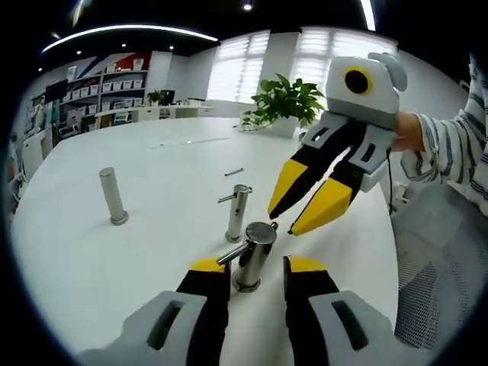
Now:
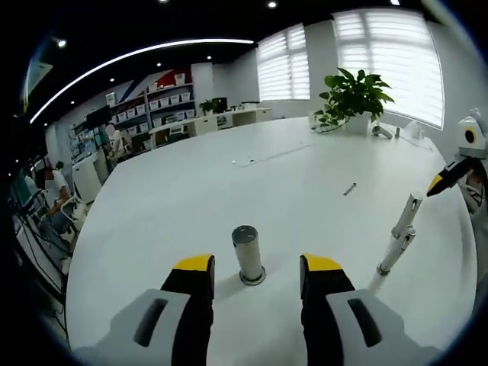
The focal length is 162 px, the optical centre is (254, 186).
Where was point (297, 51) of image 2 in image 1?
[255, 56]
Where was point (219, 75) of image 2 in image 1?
[175, 67]
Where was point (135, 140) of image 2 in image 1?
[83, 122]
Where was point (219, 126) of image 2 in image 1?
[161, 118]
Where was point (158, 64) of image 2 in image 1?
[123, 45]
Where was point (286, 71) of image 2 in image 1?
[238, 74]
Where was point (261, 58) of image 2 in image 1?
[219, 57]
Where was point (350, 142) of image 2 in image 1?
[267, 141]
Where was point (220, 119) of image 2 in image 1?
[164, 112]
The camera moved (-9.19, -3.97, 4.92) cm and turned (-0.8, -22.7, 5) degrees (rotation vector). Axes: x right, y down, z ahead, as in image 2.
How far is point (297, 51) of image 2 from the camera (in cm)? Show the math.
Same point in image 1: (255, 56)
Lens distortion: too large to triangulate
Depth by eye ~ 230.7 cm
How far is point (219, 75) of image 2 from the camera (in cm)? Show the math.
Same point in image 1: (175, 67)
Lens distortion: too large to triangulate
Depth by eye ~ 434.5 cm
